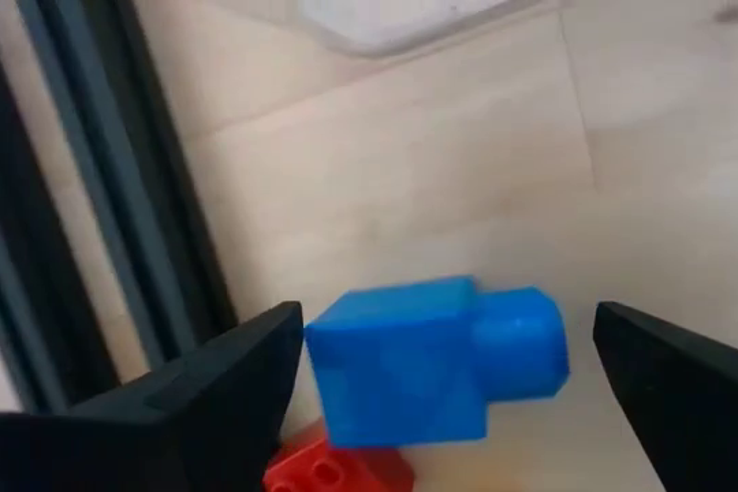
With respect to the red block @ (336, 469), the fingertips show up on the right side of the frame.
Looking at the image, the blue block @ (429, 358) is positioned relative to the red block @ (336, 469) in this vertical direction: up.
